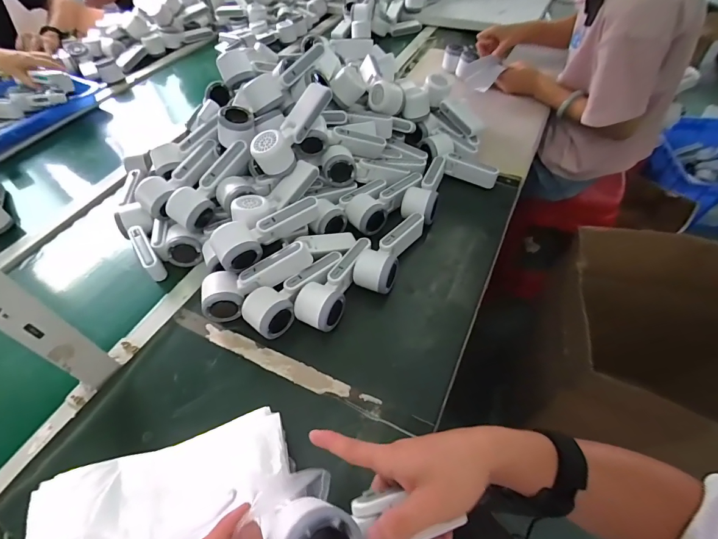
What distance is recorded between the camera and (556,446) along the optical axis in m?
0.322

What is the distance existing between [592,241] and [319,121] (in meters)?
0.889

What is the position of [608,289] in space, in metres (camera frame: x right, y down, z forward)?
(0.765, 0.061, 1.150)

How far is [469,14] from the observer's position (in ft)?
4.048

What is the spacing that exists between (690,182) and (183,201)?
172.7 centimetres

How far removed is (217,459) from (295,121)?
1.602 feet

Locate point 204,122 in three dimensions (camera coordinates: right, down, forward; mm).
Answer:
(-273, -259, 663)

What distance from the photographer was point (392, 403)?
0.474 meters

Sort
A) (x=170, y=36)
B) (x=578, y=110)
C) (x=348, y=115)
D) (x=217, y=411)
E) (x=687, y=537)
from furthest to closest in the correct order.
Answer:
(x=170, y=36) → (x=578, y=110) → (x=348, y=115) → (x=217, y=411) → (x=687, y=537)

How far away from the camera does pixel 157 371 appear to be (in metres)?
0.500

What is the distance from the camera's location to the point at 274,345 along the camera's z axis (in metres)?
0.526

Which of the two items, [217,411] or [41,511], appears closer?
[41,511]

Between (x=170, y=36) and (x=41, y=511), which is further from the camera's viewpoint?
(x=170, y=36)

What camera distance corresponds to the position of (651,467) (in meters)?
0.330

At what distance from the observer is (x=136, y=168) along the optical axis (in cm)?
74.0

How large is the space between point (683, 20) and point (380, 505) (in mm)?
878

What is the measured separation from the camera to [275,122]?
2.130 ft

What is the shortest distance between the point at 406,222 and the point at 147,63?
104.8cm

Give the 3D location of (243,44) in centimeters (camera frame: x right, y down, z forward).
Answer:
(-33.4, -65.0, 108.6)

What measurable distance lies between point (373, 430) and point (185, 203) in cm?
43.8

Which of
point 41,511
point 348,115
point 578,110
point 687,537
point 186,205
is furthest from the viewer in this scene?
point 578,110

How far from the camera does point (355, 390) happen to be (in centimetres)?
48.6

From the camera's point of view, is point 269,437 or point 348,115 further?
point 348,115
